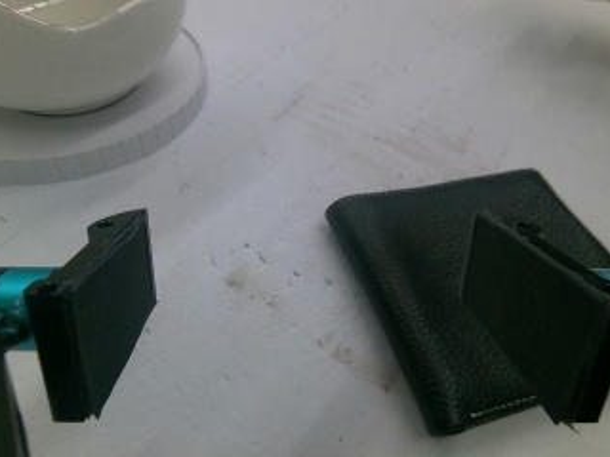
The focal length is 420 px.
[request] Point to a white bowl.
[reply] [46, 48]
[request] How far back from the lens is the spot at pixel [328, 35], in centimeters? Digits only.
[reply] 31.7
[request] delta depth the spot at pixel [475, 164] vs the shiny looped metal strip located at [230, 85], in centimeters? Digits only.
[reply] Shiny looped metal strip not found
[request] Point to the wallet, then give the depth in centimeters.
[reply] [410, 261], 16.9 cm
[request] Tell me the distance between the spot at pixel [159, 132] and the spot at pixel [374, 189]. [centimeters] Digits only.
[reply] 11.5
